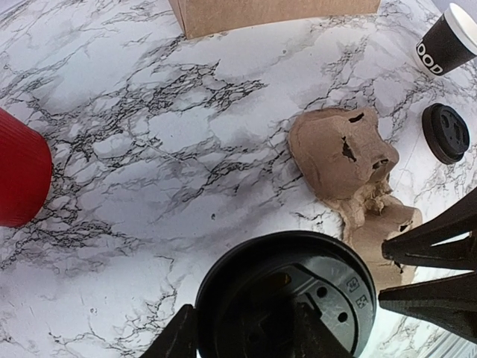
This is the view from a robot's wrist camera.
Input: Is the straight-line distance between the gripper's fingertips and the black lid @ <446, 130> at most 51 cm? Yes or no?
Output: yes
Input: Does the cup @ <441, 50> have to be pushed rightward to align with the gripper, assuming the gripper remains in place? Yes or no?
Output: no
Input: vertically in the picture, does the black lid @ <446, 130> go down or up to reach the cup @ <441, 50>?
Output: up
